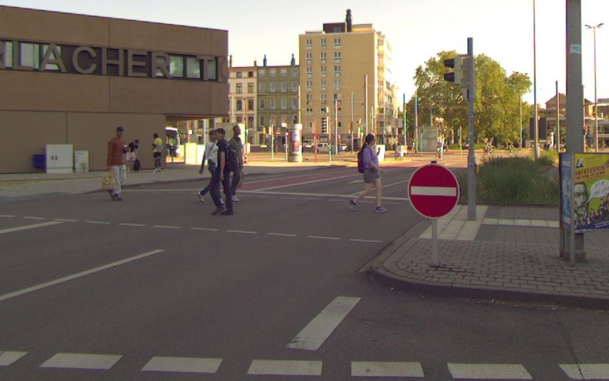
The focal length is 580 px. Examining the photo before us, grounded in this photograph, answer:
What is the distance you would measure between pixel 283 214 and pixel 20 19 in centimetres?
2202

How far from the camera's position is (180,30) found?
103ft

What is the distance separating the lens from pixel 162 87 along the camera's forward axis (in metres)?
31.1

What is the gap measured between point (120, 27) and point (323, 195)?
1906 centimetres

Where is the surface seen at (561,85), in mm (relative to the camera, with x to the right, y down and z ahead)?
(3078, -1198, 6688)

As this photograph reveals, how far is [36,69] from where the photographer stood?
92.2 feet

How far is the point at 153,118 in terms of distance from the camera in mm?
31020

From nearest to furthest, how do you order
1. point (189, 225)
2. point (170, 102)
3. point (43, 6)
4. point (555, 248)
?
point (555, 248)
point (189, 225)
point (43, 6)
point (170, 102)

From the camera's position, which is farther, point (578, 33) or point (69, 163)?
point (69, 163)

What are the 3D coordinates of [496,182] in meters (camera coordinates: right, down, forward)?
(4.94, -0.20, 14.63)

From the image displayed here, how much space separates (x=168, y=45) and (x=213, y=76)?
2.97 m

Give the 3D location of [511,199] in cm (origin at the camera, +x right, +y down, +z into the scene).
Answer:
(505, 22, 1392)

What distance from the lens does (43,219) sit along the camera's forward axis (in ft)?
35.3

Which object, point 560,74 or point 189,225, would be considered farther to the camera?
point 189,225

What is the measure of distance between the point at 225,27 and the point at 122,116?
7.53 m

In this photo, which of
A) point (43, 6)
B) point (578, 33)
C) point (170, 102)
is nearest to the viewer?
point (578, 33)

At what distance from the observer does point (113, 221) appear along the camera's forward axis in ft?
34.6

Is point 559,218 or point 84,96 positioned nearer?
point 559,218

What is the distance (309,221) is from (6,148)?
2205cm

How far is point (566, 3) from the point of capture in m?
6.58

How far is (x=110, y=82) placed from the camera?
29.8 meters

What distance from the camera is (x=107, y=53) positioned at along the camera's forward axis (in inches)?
1175

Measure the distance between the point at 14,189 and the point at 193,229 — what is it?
419 inches
